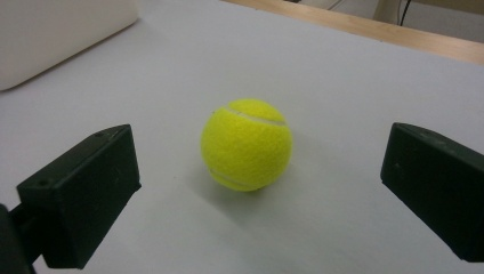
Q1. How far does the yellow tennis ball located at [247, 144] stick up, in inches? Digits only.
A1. 2.5

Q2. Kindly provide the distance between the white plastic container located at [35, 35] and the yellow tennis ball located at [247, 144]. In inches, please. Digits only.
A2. 12.1

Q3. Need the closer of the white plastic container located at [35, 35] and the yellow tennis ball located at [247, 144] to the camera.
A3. yellow tennis ball

